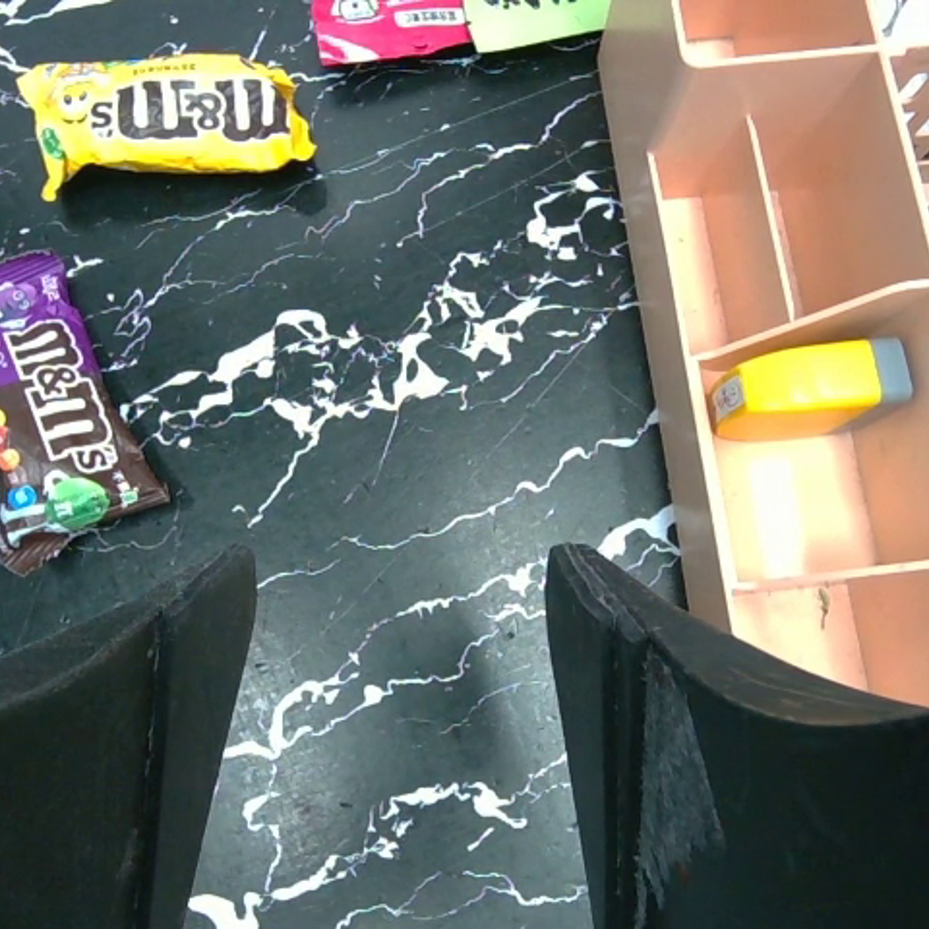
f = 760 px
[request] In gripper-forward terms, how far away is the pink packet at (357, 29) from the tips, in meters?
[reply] Approximately 0.270m.
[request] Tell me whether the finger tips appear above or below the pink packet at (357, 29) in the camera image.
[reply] The finger tips appear below the pink packet at (357, 29) in the camera image.
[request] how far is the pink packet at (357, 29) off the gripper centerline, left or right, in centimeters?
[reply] 2.4cm to the left.
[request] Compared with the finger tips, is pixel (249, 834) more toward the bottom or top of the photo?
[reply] Pixel (249, 834) is nearer the bottom of the photo than the finger tips.
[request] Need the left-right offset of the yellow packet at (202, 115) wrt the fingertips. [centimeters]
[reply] 8.6cm to the left to line up with the yellow packet at (202, 115).
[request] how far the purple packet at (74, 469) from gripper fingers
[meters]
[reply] roughly 0.175m
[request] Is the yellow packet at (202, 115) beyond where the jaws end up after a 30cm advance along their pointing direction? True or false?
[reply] false
